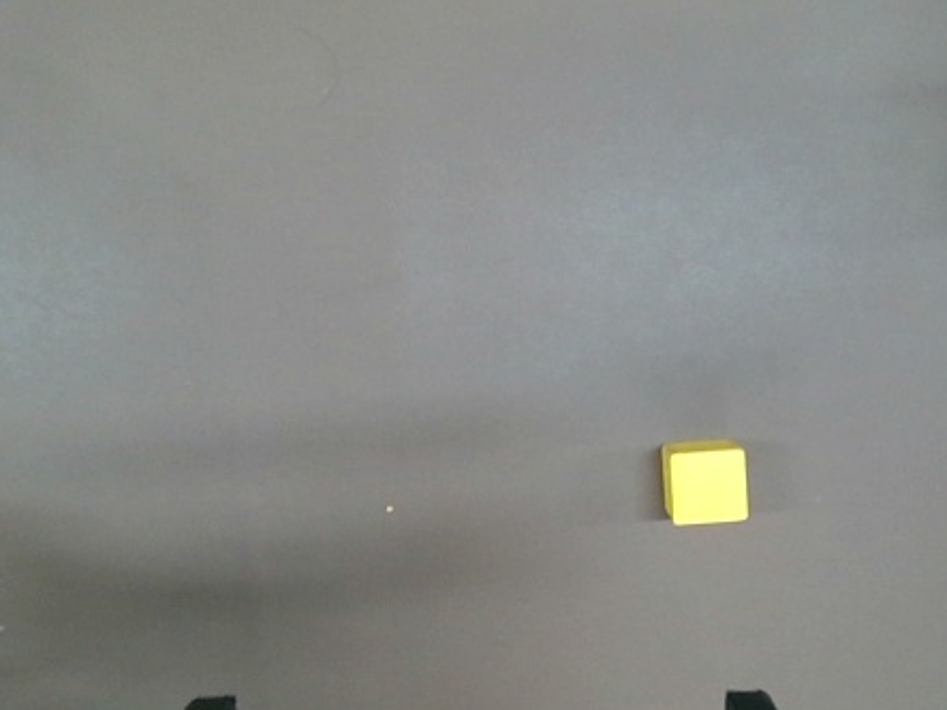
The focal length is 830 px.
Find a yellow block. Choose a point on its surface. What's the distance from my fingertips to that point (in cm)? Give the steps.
Where the fingertips would meet: at (483, 708), depth ≈ 16.4 cm
Yellow block: at (706, 469), depth ≈ 54.8 cm
Forward = object depth - fingertip depth = 54.8 - 16.4 = 38.4 cm
Right of the fingertips ≈ 12.2 cm
Down from the fingertips ≈ -1.9 cm
Distance = √(forward² + right² + down²) = √(38.4² + 12.2² + (-1.9)²) = 40.3 cm
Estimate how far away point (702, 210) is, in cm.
57.2
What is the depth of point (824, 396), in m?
0.584
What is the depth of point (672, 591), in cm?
60.4
